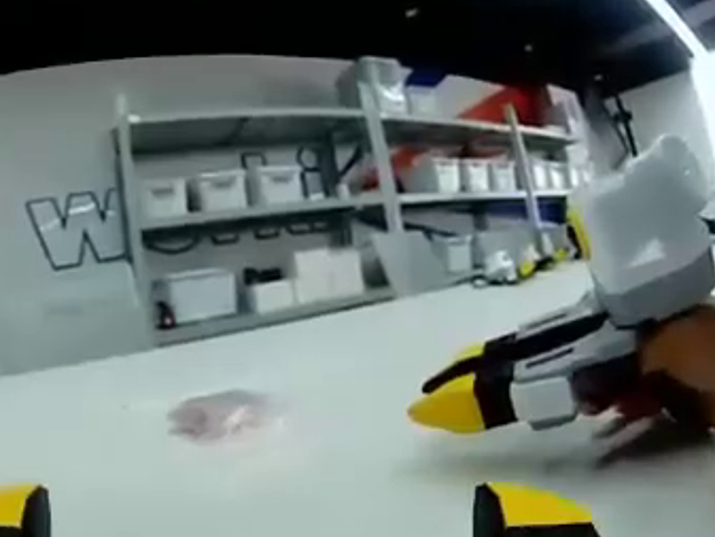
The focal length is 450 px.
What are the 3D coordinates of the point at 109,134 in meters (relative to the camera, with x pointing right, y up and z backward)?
(-1.545, 0.891, -2.476)

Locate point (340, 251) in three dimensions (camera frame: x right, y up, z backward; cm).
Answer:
(-10.5, 10.5, -280.2)

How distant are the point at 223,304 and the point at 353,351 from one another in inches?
77.50

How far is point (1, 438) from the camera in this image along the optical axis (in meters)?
0.33

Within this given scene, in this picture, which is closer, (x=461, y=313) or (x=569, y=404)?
(x=569, y=404)

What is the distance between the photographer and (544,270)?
1322 mm

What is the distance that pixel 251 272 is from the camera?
115.73 inches

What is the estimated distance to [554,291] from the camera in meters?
0.84

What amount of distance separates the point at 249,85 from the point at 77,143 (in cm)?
133.6

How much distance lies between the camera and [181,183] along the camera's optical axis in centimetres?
226.8

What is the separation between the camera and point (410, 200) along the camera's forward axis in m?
3.11

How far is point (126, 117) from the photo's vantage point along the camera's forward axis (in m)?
1.95

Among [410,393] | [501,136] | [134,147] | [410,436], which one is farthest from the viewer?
[501,136]

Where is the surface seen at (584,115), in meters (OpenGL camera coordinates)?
(2.688, 1.731, -4.503)

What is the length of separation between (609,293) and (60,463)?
0.38m

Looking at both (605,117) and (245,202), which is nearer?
(245,202)

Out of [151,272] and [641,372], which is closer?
[641,372]

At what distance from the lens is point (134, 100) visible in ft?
8.51

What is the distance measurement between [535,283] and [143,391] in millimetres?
921

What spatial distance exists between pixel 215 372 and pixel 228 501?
0.41 m

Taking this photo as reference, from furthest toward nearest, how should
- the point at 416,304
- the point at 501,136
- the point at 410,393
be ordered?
the point at 501,136 → the point at 416,304 → the point at 410,393

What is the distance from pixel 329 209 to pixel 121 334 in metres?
1.93

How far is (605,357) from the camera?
184mm
